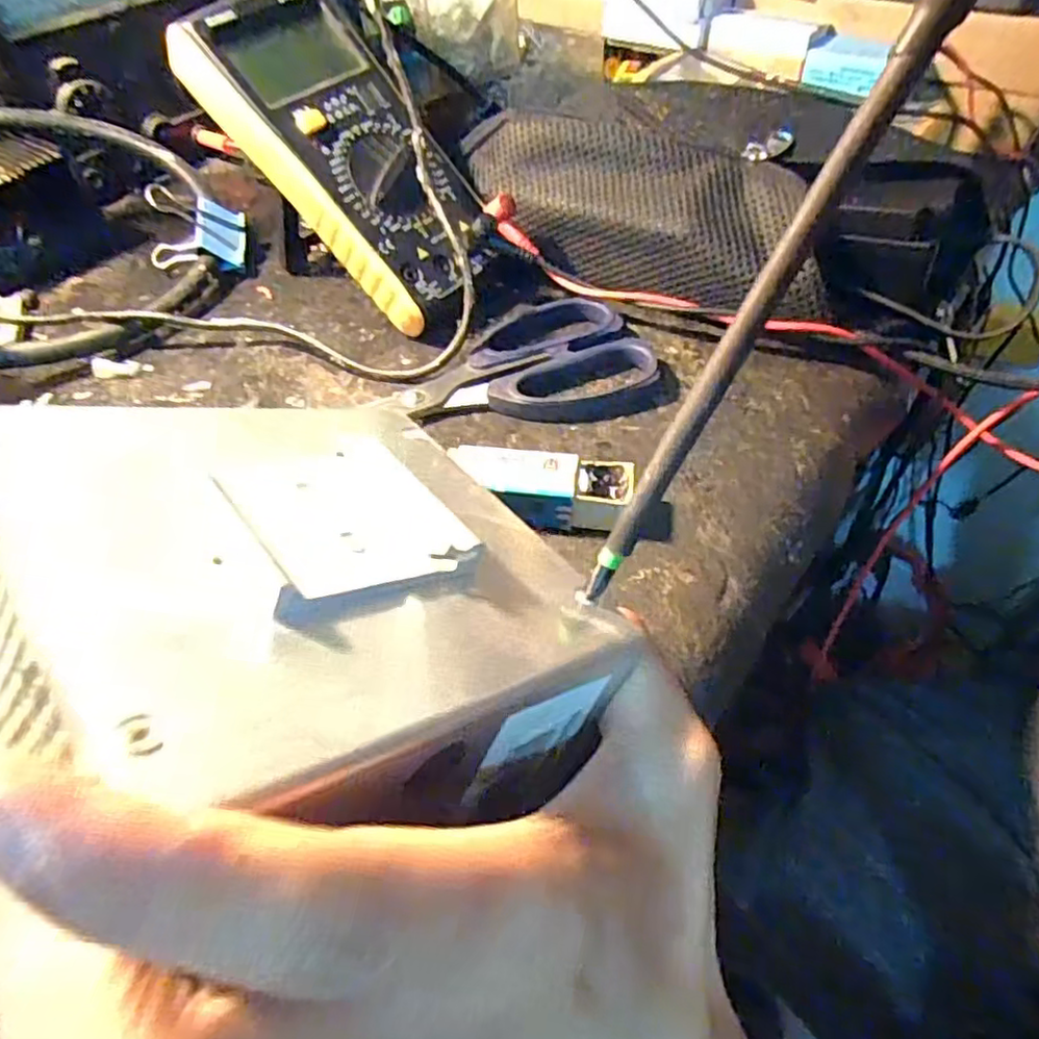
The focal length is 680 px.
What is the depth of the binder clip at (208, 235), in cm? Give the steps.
Opposite edges: (151, 252), (247, 252)
Physical size ≈ 5.5 cm
Apparent size = 247 - 151 = 96 px
Depth = focal length * physical size / apparent size = 680 * 5.5 / 96 = 39.0 cm
